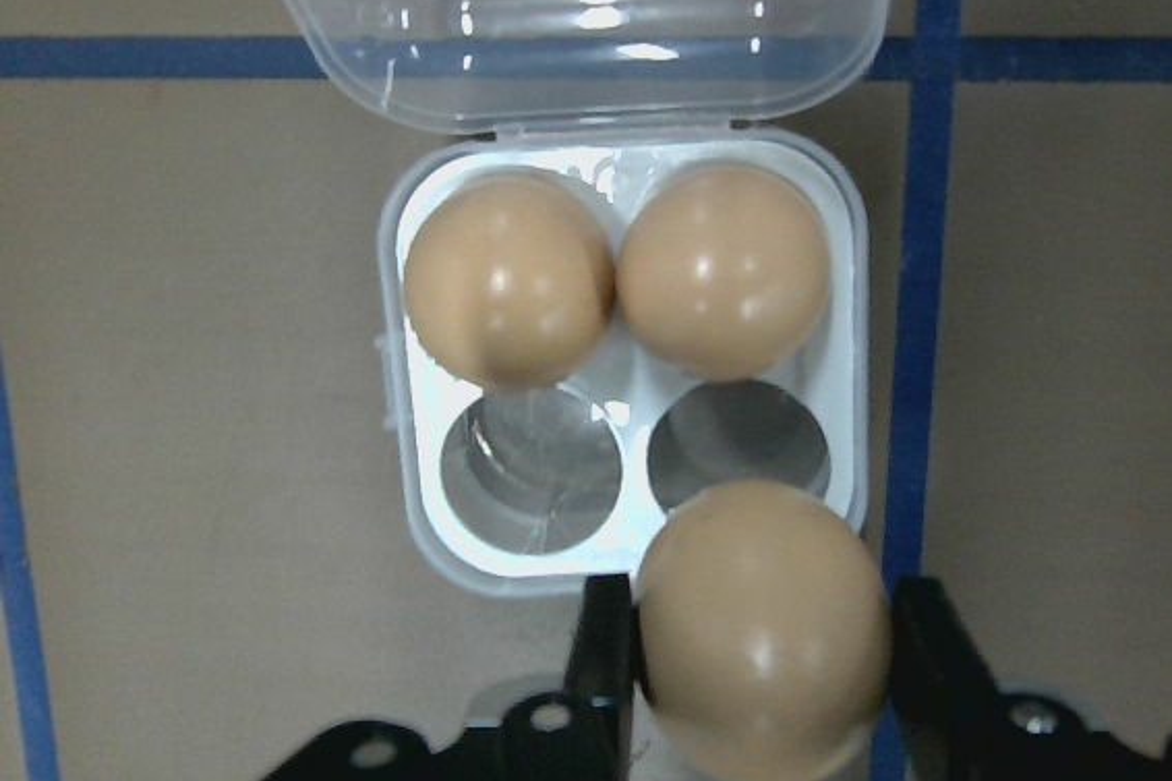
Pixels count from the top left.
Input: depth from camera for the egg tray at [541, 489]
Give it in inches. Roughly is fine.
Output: 9
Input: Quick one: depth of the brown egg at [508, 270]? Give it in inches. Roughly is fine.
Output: 7
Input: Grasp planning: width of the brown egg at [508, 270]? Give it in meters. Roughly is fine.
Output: 0.04
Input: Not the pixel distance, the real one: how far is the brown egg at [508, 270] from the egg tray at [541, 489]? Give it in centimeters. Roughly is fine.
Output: 7
